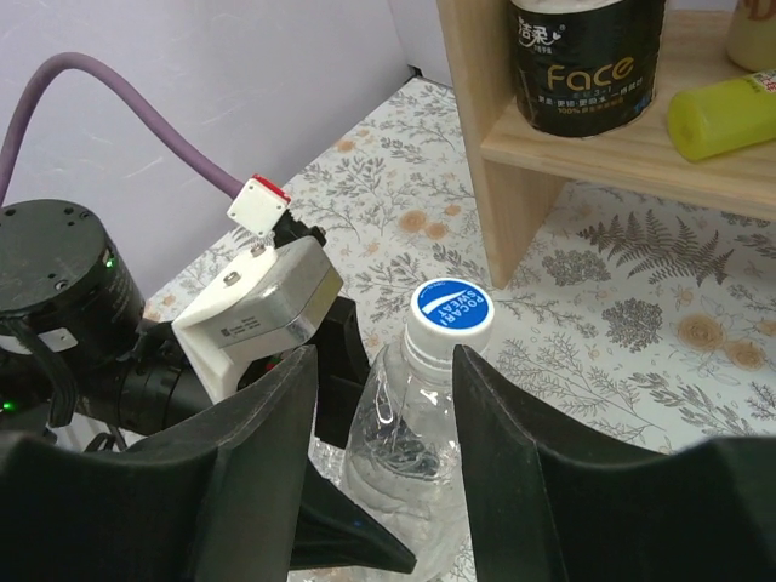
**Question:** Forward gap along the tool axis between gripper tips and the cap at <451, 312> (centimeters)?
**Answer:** About 1.9 cm, forward only.

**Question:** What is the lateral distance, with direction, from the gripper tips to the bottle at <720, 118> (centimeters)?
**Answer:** Maybe 20.6 cm to the right.

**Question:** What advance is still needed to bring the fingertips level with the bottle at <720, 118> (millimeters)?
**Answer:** 191 mm forward.

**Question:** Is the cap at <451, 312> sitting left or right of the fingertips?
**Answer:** For the cap at <451, 312>, it's right.

